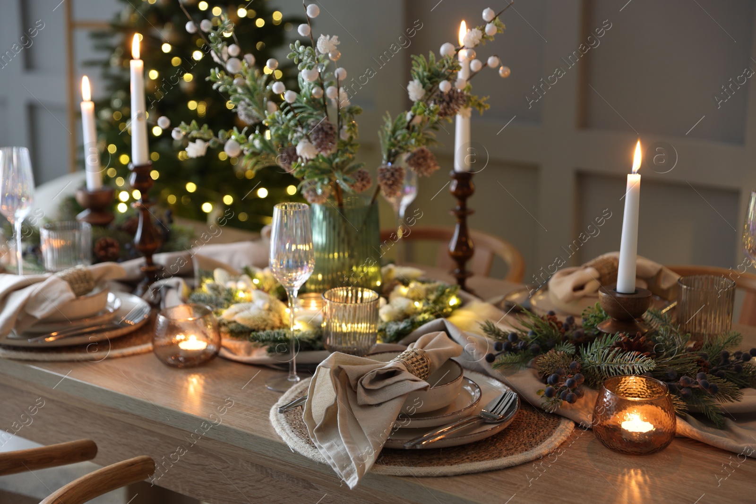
I'd like to know which is nearer the camera: the beige linen napkin located at (363, 404) or the table decoration garland located at (270, 314).
=> the beige linen napkin
Which is larger in absolute terms, the white taper candle located at (631, 229) or the table decoration garland located at (270, 314)?
=> the table decoration garland
What is the longest dimension of the round woven placemat located at (442, 461)? I need it in meters.
=> 0.33 metres
Not the length, the width: how wide is the wine glass located at (291, 269)? I need it in meters.
=> 0.06 metres
What is the longest measurement of the wine glass located at (291, 269)? I need it in meters.
=> 0.25 metres
